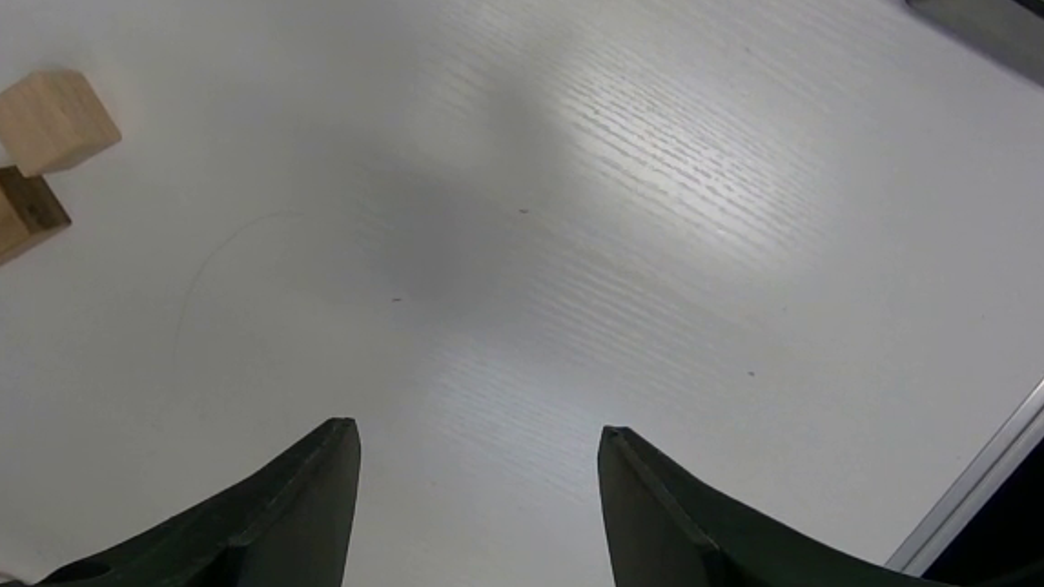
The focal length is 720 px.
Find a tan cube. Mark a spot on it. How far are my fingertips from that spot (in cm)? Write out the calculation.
Where the fingertips would meet: pixel (471, 445), depth ≈ 14.9 cm
Tan cube: pixel (48, 121), depth ≈ 26.9 cm
Ahead = object depth − fingertip depth = 26.9 − 14.9 = 12.0 cm
Right of the fingertips ≈ -16.3 cm
Down from the fingertips ≈ -10.5 cm
Total distance = √(ahead² + right² + down²) = √(12.0² + (-16.3)² + (-10.5)²) = 22.8 cm
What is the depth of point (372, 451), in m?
0.34
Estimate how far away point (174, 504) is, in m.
0.36
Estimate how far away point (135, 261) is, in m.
0.32
